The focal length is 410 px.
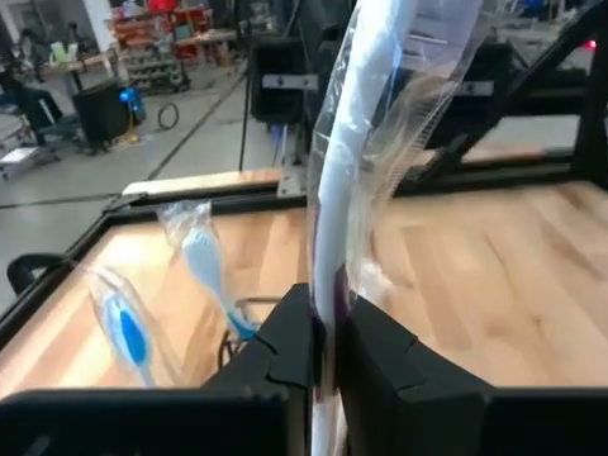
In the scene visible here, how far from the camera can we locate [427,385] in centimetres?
5.9

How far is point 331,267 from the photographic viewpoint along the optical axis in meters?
0.084

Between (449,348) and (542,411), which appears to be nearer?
(542,411)

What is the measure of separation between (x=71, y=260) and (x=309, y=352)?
573 millimetres

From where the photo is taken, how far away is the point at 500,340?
38.1cm

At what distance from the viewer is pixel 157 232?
0.603 metres

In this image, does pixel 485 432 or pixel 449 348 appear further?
pixel 449 348

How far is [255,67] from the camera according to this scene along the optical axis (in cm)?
33.1

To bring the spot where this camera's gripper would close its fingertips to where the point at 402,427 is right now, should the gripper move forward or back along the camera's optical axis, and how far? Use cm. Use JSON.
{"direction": "back", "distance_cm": 5.3}

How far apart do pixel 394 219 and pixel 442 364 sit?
51.5 centimetres

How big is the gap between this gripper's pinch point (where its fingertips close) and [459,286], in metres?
0.375

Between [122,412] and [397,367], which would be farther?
[397,367]

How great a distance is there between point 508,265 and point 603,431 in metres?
0.475

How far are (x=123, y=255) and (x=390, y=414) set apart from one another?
1.836 ft

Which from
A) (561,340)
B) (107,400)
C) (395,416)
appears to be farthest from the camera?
(561,340)

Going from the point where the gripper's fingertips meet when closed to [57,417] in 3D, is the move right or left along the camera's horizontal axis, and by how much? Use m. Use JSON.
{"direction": "left", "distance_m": 0.026}

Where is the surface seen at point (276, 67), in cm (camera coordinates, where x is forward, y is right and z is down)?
(33.0, -2.2, -12.9)

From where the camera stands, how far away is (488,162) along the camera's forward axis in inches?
24.48

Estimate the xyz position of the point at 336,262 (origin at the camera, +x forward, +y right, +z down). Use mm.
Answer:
(84, 6, 7)

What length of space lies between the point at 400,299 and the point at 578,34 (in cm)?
36.0

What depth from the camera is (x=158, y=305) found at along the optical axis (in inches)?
18.01

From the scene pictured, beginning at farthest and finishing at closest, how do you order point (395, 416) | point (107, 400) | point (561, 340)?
point (561, 340), point (395, 416), point (107, 400)

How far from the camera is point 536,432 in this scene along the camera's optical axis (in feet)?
0.121

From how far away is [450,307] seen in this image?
0.422m

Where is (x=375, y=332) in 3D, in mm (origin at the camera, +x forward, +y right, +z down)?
(78, 13, 20)

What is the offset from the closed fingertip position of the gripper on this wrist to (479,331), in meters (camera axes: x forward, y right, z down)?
(0.282, 0.160, 0.077)

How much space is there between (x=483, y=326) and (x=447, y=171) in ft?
0.910
